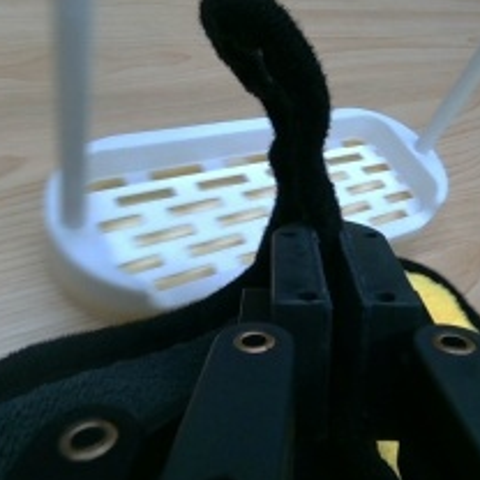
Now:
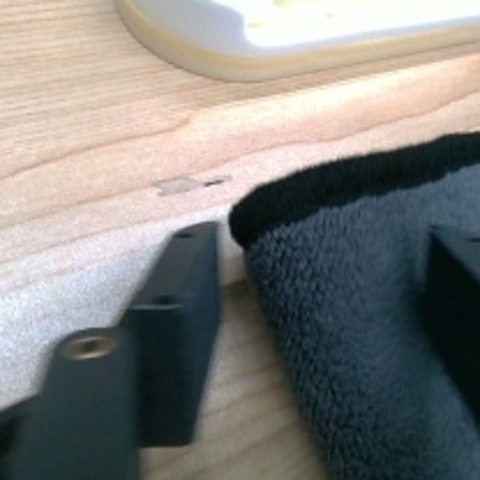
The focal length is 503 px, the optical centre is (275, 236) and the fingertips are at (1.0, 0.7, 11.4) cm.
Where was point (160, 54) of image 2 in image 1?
[81, 307]
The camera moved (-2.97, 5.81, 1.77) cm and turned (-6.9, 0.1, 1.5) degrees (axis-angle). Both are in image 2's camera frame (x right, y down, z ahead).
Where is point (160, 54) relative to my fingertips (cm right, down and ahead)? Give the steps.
In image 1: (81, 307)
Lens distortion: small
With the camera's turn undone = (81, 307) rotated by (6.9, -0.1, -1.5) degrees = (83, 251)
Disparity in y = 251 - 54 = 197 px
Pixels from centre = 251 - 236 = 15 px
Depth = (focal length * move down - pixels from centre * move ahead) / disparity = (503 * 5.81 - 15 * 1.77) / 197 = (2922.43 - 26.55) / 197 = 2895.88 / 197 = 14.7 cm
Right of the camera = (x - centre x) * depth / focal length = (160 - 275) * 14.7 / 503 = -3.4 cm
Down from the camera = (y - centre y) * depth / focal length = (54 - 236) * 14.7 / 503 = -5.3 cm
From the fingertips = (right, down, depth) - fingertips = (-3.4, -5.3, 14.7) - (1.0, 0.7, 11.4) = (-4.4, -6.0, 3.3) cm
Between the fingers? no
